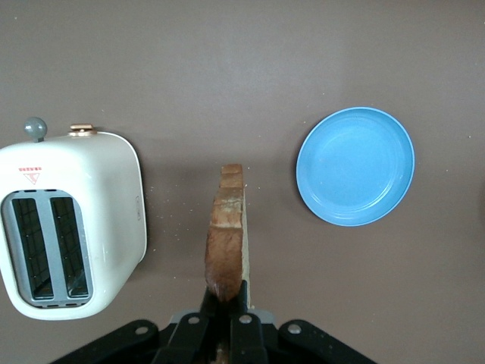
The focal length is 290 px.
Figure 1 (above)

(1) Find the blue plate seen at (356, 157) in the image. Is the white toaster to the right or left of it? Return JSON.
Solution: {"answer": "left"}
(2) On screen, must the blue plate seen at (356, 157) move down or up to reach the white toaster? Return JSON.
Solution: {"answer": "down"}
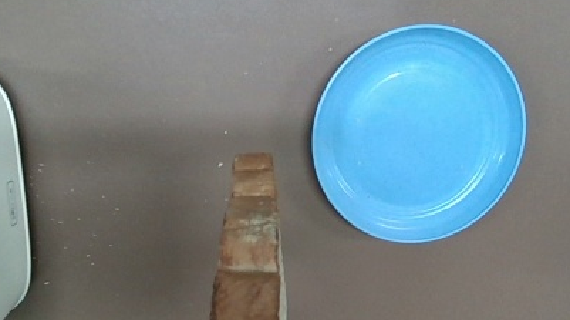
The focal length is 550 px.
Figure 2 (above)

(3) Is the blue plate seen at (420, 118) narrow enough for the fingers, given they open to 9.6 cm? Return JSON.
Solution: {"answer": false}
